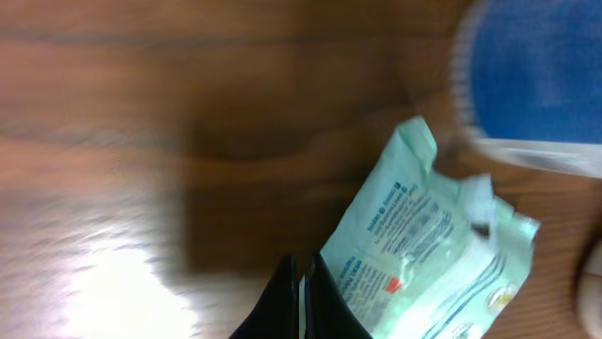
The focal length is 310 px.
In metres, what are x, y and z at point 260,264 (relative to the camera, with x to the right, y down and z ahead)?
(-0.014, 0.035, 0.110)

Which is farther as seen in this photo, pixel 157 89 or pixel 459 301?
pixel 459 301

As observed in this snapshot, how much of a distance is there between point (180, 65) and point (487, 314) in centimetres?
15.5

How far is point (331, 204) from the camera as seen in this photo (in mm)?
114

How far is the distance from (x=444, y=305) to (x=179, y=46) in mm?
134

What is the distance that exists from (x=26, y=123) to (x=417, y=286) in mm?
139

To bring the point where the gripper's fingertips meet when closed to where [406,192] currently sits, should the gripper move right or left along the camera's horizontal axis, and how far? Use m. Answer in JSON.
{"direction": "right", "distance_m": 0.040}

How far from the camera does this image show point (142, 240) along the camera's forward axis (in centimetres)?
10.0

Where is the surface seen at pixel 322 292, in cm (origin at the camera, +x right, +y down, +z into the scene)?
(0.5, 2.8, 6.8)

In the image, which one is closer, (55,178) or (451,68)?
(55,178)

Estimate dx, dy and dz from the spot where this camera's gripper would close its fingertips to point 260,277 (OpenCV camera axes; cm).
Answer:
(-1.4, 0.5, 1.6)

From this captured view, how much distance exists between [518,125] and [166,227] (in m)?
0.122

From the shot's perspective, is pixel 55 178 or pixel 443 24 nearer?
pixel 55 178

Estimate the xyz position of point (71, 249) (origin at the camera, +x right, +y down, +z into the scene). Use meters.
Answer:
(-0.072, 0.025, 0.095)

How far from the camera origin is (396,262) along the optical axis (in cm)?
11.1

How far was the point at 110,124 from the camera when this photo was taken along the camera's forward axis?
0.094 metres

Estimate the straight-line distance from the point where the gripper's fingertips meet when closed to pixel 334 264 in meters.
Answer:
0.020

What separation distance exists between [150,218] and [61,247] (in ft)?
0.090

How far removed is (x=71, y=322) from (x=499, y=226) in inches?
6.43

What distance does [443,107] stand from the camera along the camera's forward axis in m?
0.120

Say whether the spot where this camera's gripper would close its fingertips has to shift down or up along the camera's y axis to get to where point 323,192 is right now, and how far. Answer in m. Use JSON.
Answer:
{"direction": "up", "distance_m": 0.026}

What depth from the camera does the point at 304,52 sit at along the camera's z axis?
0.105 metres

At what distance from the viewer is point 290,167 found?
10.9cm

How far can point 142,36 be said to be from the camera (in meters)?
0.093

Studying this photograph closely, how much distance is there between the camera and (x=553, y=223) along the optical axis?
14.2 cm
